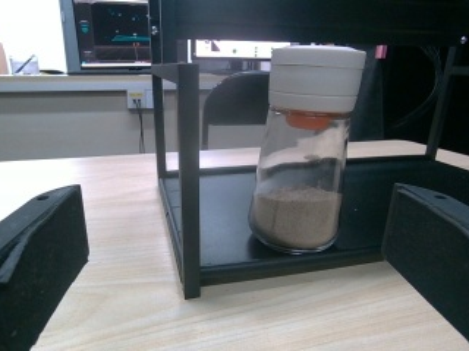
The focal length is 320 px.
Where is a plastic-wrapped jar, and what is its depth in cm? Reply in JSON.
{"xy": [317, 72], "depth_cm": 19.1}
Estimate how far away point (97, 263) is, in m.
0.251
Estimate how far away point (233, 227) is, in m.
0.284
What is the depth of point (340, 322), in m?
0.192
